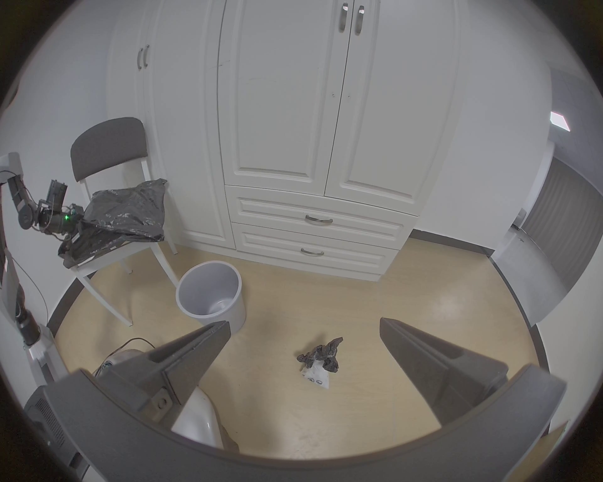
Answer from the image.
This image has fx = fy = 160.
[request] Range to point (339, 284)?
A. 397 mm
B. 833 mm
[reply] B. 833 mm
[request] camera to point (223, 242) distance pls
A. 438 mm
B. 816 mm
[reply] B. 816 mm
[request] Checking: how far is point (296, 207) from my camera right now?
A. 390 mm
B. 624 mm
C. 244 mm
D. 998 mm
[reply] B. 624 mm
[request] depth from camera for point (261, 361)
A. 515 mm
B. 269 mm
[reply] A. 515 mm
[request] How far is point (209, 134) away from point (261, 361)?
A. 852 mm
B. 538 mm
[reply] A. 852 mm
